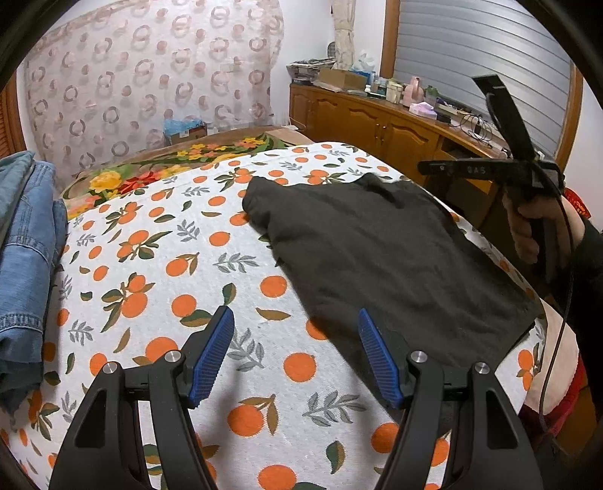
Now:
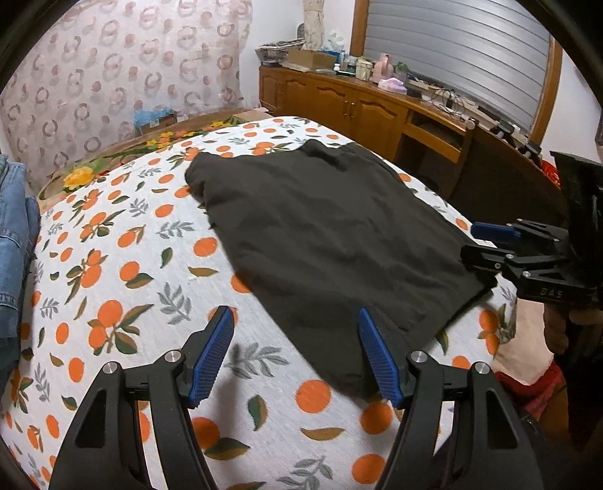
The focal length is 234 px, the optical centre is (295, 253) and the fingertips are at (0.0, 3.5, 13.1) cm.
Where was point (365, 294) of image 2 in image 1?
[440, 344]
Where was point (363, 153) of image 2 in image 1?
[417, 191]
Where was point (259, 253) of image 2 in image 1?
[333, 297]
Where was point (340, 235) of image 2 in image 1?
[410, 281]
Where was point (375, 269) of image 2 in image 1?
[444, 317]
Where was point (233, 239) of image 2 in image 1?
[303, 280]
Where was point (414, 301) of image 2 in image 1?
[479, 349]
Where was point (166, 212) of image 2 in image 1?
[222, 241]
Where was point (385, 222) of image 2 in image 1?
[447, 268]
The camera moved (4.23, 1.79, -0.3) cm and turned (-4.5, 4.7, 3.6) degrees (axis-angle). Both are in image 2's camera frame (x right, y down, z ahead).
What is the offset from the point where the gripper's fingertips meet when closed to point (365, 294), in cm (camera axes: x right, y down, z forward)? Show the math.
Same point in image 1: (440, 344)
Lens distortion: too large to triangulate
Depth ≈ 14.7 cm
Right of the camera ≈ 4.6 cm
Down from the camera ≈ 2.7 cm
Offset = (right, down, depth) - fingertips = (4.6, 2.7, 14.7) - (0.0, 3.5, 13.1) = (4.6, -0.8, 1.6) cm
Is that point where the fingertips would close? no
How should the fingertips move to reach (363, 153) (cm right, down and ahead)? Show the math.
Same point in image 1: (417, 191)
Lens distortion: too large to triangulate
Depth ≈ 26.8 cm
Right of the camera ≈ 8.6 cm
Down from the camera ≈ -12.7 cm
Offset = (right, down, depth) - fingertips = (8.6, -12.7, 26.8) - (0.0, 3.5, 13.1) = (8.6, -16.2, 13.7) cm
Is that point where the fingertips would close? no
